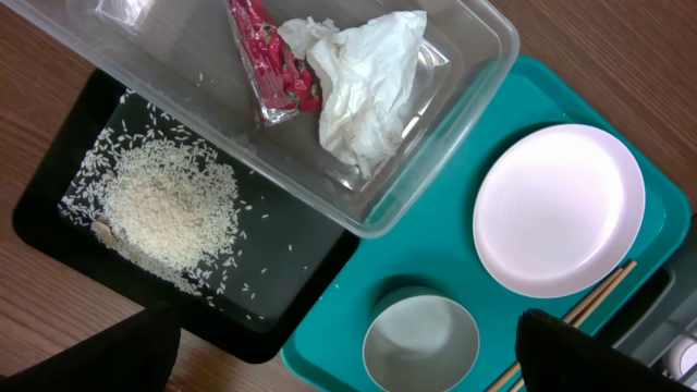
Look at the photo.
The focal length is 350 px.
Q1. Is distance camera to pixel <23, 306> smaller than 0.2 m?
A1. no

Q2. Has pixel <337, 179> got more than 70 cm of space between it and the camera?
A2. no

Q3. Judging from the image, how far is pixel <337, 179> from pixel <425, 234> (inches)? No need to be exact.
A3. 4 in

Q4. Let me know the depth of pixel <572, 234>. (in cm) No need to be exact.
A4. 39 cm

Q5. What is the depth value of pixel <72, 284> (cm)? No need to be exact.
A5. 37 cm

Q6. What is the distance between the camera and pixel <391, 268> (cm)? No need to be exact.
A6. 39 cm

